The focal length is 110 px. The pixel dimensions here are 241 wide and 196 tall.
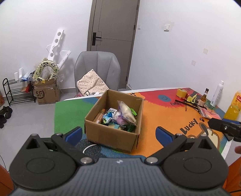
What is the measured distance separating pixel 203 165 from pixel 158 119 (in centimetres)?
47.9

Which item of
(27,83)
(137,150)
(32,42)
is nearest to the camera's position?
(137,150)

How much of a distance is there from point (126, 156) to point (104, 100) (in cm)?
23.8

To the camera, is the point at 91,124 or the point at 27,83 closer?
the point at 91,124

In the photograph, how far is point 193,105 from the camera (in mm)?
666

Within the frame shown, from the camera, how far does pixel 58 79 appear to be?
1.56 meters

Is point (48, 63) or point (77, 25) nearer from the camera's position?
point (48, 63)

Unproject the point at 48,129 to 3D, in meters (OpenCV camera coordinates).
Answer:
(-0.905, 0.365, 1.191)

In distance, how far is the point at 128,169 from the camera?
52 millimetres

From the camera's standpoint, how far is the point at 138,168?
53 millimetres

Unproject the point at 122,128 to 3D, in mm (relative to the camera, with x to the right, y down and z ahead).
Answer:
(12, 92, 370)

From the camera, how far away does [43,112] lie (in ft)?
4.68

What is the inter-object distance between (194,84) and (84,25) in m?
1.80

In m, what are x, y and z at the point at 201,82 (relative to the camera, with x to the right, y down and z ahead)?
(0.834, -0.189, 0.902)

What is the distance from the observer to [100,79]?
1.11 m

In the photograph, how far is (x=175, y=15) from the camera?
0.96 m

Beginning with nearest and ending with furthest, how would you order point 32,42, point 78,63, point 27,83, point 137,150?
point 137,150 → point 78,63 → point 32,42 → point 27,83

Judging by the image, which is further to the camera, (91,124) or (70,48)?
(70,48)

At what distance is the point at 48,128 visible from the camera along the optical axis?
1.21m

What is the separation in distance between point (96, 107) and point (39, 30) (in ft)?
6.07

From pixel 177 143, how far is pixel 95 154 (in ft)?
0.98

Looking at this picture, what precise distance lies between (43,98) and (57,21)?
1.27 meters

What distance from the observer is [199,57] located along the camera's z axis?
2.851ft
